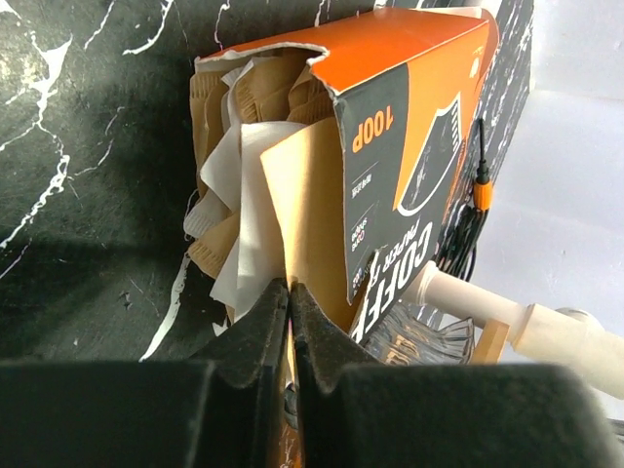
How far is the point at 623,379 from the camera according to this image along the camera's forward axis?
236 mm

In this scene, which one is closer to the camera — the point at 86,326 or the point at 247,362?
the point at 247,362

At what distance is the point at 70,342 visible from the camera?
0.400ft

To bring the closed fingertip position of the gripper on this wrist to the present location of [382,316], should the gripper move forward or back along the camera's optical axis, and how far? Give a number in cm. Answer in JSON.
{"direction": "forward", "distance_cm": 6.6}

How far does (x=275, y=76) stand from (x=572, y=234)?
2.718 ft

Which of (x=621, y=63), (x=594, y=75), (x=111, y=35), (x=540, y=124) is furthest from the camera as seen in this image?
(x=540, y=124)

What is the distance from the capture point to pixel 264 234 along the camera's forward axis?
0.12m

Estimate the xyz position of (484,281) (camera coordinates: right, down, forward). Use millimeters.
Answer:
(339, 93, 843)

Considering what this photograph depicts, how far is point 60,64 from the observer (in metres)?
0.10

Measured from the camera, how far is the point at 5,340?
0.10 meters

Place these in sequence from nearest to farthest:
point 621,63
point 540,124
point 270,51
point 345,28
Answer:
1. point 270,51
2. point 345,28
3. point 621,63
4. point 540,124

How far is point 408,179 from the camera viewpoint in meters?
0.17

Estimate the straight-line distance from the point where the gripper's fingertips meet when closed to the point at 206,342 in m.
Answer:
0.06

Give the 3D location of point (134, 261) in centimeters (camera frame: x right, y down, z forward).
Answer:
(-5.7, 0.9, 13.3)

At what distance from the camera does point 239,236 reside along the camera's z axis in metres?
0.12

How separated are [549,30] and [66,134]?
753mm

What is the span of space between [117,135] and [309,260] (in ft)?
0.21

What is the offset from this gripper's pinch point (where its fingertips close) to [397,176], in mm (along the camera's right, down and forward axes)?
(39, -40, 3)

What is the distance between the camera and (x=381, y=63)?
12.5cm

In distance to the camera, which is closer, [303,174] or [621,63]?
[303,174]

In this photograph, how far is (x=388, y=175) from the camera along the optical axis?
144mm

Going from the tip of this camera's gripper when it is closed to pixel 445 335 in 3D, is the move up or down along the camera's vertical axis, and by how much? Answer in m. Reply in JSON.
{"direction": "down", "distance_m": 0.039}

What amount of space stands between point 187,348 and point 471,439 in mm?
157

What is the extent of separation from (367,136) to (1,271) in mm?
101

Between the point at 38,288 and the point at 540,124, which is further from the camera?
the point at 540,124

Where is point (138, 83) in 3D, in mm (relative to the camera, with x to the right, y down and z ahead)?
(-48, -42, 114)

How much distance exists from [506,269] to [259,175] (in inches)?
32.26
